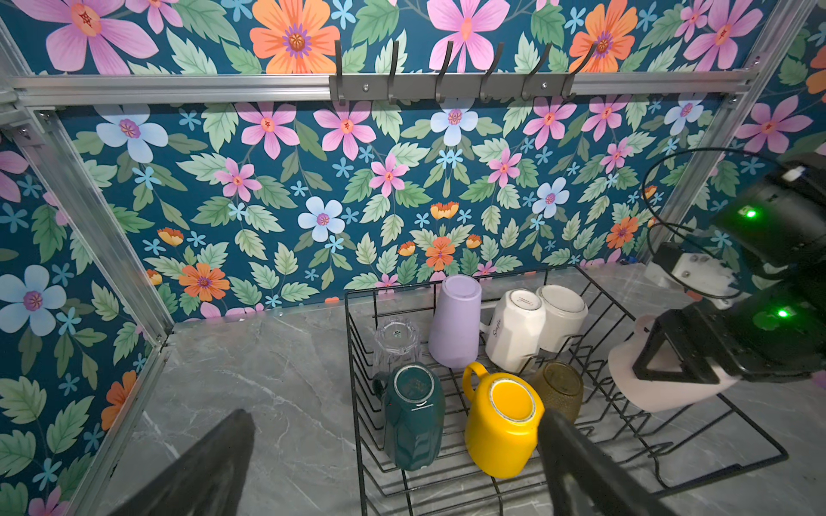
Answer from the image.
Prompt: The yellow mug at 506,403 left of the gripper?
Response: nope

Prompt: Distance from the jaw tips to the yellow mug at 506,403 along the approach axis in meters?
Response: approximately 0.164 metres

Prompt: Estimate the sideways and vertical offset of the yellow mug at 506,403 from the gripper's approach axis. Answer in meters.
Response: 0.123 metres to the right / 0.201 metres down

